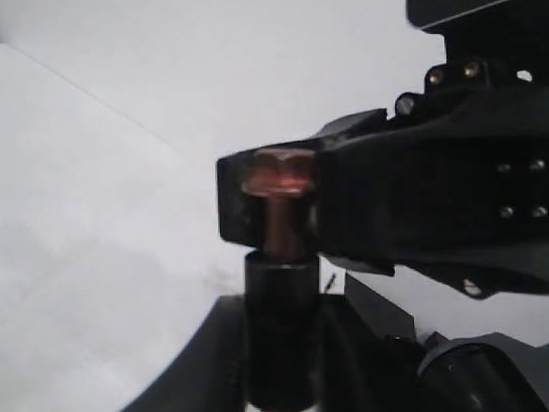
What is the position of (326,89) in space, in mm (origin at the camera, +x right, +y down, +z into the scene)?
(64, -143, 605)

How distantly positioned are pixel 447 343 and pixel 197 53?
1.429 feet

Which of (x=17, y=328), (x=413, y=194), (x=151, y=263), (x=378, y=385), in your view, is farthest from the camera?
(x=151, y=263)

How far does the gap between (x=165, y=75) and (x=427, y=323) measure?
534mm

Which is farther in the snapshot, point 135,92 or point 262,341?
point 135,92

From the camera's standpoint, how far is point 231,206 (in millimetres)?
126

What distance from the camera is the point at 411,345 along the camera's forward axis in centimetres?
68.4

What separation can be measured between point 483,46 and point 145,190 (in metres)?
0.48

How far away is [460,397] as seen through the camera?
1.337 feet

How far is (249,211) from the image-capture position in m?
0.12

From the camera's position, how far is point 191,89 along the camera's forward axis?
64.2 cm

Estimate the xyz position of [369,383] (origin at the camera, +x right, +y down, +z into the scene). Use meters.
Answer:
(0.015, 0.028, 0.079)

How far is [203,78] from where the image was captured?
0.63 m

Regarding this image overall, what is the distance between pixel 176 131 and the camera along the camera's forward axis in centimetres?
67.4

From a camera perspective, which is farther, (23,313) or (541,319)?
(541,319)

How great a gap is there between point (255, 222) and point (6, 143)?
511mm

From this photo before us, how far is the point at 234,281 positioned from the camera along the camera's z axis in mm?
559
